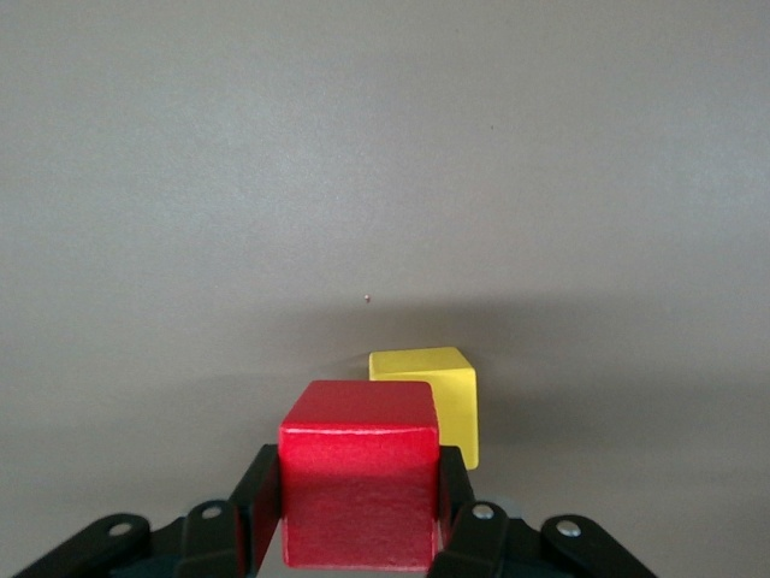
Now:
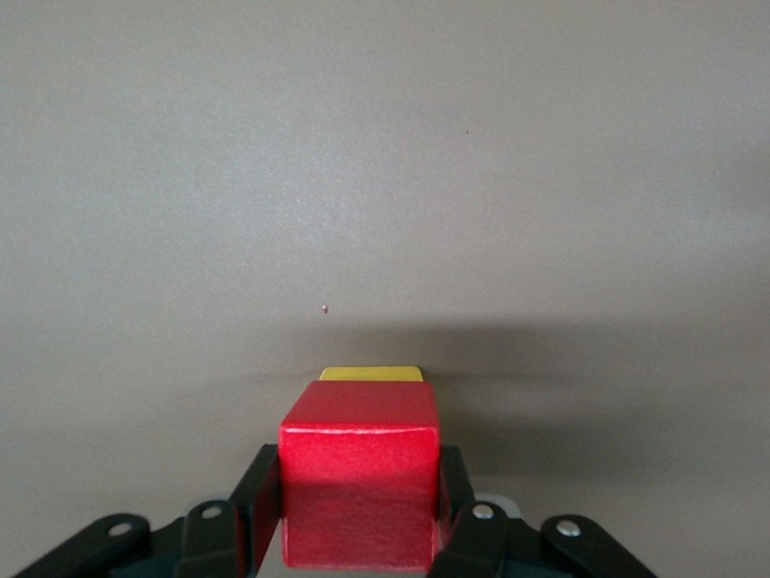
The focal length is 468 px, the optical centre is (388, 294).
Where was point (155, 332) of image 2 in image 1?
[208, 329]
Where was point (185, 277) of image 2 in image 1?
[234, 276]
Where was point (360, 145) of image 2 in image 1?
[393, 143]
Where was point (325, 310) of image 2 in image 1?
[367, 299]
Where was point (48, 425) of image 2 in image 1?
[111, 422]
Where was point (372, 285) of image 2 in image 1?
[410, 275]
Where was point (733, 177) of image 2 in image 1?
[736, 158]
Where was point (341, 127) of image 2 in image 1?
[374, 127]
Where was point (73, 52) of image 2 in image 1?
[116, 66]
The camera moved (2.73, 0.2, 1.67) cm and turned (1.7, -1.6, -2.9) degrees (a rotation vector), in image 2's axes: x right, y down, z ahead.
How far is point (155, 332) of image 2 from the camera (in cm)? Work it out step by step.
Same point in image 1: (208, 329)
Lens distortion: small
Corrected for the turn = (208, 329) rotated by (-1.7, 1.6, 2.9) degrees = (221, 334)
Parallax in x = 221 - 155 = 66 px
Pixels from centre = 221 - 388 = -167 px
Depth = (focal length · move right - pixels from centre · move ahead) / parallax = (468 · 2.73 - (-167) · 1.67) / 66 = (1277.64 - (-278.89)) / 66 = 1556.53 / 66 = 23.6 cm
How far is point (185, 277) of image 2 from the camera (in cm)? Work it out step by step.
Same point in image 1: (234, 276)
Lens distortion: small
Corrected for the turn = (234, 276) rotated by (-1.7, 1.6, 2.9) degrees = (249, 283)
Parallax in x = 249 - 185 = 64 px
Pixels from centre = 249 - 388 = -139 px
Depth = (focal length · move right - pixels from centre · move ahead) / parallax = (468 · 2.73 - (-139) · 1.67) / 64 = (1277.64 - (-232.13)) / 64 = 1509.77 / 64 = 23.6 cm
